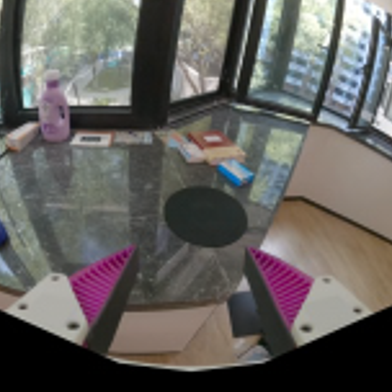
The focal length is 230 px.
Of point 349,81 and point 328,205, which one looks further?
point 328,205

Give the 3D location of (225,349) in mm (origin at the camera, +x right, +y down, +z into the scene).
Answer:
(165, 861, 1019)

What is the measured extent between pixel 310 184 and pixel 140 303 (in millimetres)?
2129

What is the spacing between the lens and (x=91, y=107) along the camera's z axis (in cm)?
81.0

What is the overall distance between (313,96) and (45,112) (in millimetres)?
1633

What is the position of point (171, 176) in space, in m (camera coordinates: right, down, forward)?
(-0.075, -0.058, 0.689)

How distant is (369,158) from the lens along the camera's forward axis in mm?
1616

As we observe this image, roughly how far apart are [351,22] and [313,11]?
0.487 meters

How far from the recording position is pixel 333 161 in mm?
1824

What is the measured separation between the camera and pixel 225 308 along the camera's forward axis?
123.8cm

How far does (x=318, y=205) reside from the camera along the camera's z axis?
2.143 m

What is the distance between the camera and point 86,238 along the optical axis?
1.494 ft

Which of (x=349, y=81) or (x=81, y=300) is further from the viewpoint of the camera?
(x=349, y=81)

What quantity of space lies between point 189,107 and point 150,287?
38.78 inches

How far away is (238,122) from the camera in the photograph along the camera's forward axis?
1168mm

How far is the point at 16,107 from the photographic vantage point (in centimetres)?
68.0

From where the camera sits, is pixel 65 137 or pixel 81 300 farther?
pixel 65 137
